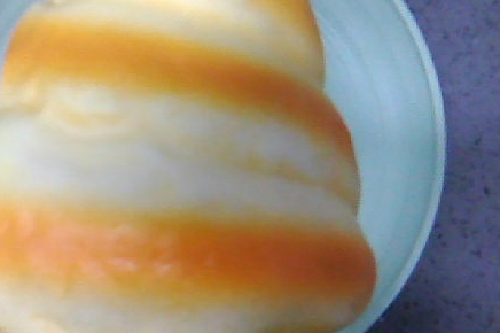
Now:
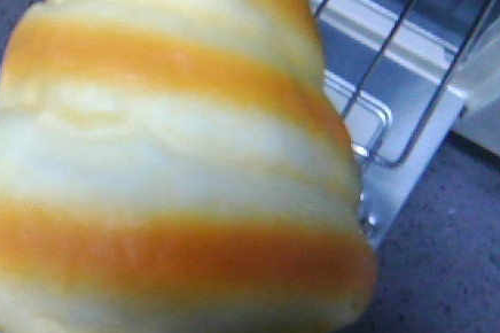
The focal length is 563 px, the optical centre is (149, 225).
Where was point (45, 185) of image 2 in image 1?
moved
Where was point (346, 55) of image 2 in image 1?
out of view
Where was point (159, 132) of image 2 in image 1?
moved
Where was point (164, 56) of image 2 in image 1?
moved
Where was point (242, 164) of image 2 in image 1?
moved
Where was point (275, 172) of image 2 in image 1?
moved
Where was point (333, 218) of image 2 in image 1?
moved
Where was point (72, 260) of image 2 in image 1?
moved
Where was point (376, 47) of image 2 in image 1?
out of view
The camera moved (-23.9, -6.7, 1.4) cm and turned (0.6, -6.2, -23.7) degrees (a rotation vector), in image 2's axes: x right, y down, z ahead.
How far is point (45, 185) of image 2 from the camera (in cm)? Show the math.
Match in image 1: it moved, so can't triangulate
Estimated depth: about 8.1 cm
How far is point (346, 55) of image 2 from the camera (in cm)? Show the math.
Match in image 1: out of view, so can't triangulate
Estimated depth: about 21.2 cm
